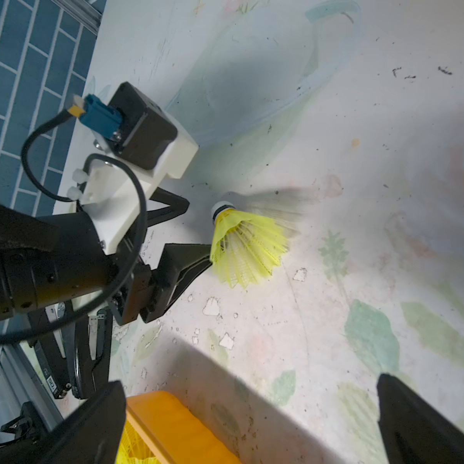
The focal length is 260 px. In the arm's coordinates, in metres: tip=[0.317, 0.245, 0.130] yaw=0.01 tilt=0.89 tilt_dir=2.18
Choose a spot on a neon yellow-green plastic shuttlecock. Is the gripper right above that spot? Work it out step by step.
Neon yellow-green plastic shuttlecock: at (248, 244)
Going straight down, the gripper lands at: (338, 348)
Gap right in the picture ≈ -0.071 m
Gap up in the picture ≈ 0.080 m
Picture right, in the arm's axes = (cos(yaw), sin(yaw)) = (cos(0.01), sin(0.01)) = (1.000, 0.010)
Picture up, in the arm's axes = (-sin(yaw), cos(yaw)) = (-0.010, 1.000)
Move = gap right * picture right + gap up * picture up = -0.071 * (1.000, 0.010) + 0.080 * (-0.010, 1.000) = (-0.072, 0.079) m
New position = tip + move = (0.317, 0.245) + (-0.072, 0.079) = (0.245, 0.324) m
Distance to move = sqrt((-0.072)^2 + 0.079^2) = 0.107 m
Lined up (within 0.02 m)? 0.107 >= 0.02, so no
